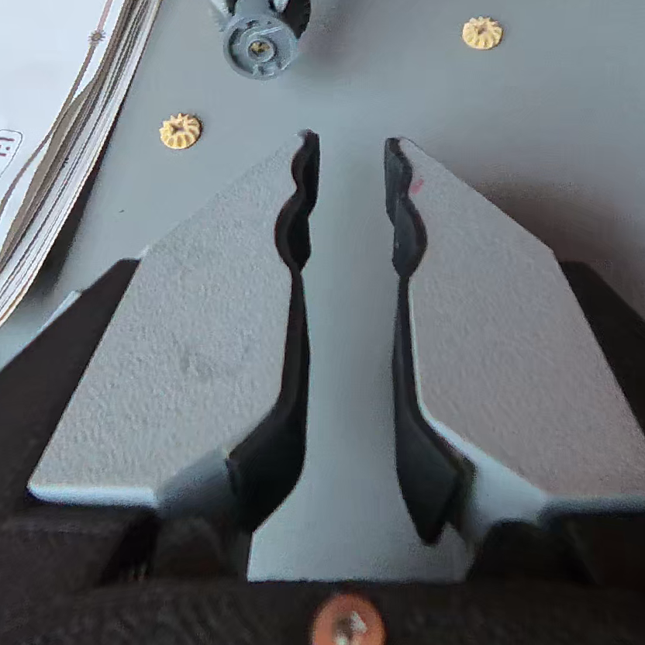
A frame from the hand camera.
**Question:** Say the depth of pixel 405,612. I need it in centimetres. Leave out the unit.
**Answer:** 5.7

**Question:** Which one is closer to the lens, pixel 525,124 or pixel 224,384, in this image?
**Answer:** pixel 224,384

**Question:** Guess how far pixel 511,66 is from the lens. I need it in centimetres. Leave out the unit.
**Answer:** 18.7

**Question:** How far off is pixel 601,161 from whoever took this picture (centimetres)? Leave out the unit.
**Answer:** 17.5

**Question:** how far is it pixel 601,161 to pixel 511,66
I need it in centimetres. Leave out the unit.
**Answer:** 4.3

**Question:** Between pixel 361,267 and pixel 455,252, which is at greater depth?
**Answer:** pixel 361,267

